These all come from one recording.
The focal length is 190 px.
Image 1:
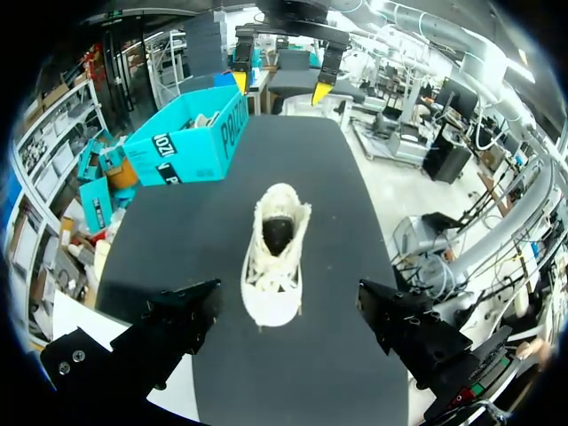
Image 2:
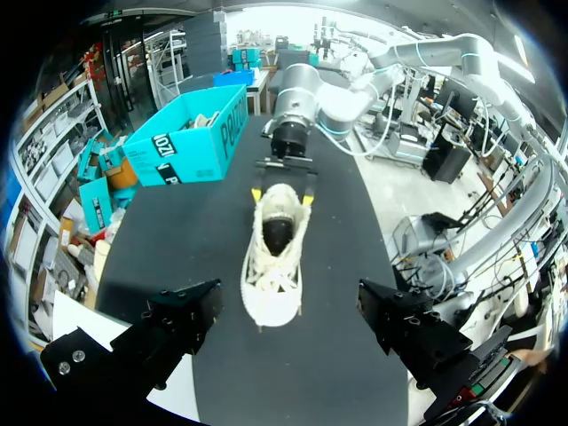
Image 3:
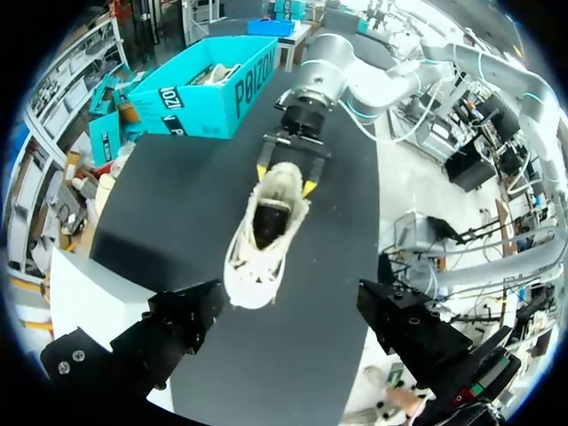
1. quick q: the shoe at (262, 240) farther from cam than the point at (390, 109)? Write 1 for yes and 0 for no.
0
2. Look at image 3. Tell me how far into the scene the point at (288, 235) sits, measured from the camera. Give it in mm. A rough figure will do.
258
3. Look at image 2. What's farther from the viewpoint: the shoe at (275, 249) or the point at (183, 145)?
point at (183, 145)
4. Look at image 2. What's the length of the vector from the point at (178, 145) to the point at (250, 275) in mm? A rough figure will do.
326
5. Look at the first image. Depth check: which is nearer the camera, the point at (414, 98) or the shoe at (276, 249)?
shoe at (276, 249)
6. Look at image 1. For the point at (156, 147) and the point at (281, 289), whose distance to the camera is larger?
point at (156, 147)
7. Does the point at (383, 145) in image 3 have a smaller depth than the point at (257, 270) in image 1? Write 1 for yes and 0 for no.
0
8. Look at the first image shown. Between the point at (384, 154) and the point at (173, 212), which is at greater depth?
point at (384, 154)
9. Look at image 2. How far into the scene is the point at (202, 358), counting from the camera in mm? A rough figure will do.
220
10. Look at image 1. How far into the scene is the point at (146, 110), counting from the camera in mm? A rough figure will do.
1932
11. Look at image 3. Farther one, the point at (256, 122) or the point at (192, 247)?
point at (256, 122)
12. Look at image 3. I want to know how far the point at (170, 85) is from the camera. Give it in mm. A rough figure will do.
390
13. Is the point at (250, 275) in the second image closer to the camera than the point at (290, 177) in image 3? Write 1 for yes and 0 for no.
1
